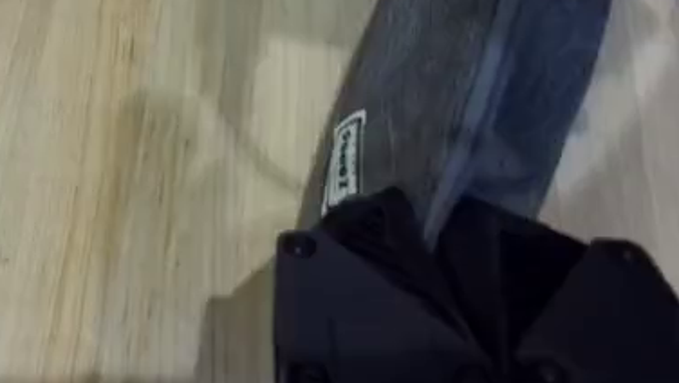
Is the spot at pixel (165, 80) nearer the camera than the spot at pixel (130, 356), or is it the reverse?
the spot at pixel (130, 356)
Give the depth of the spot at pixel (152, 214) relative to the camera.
25.4cm
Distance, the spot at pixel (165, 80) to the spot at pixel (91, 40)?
3.7cm
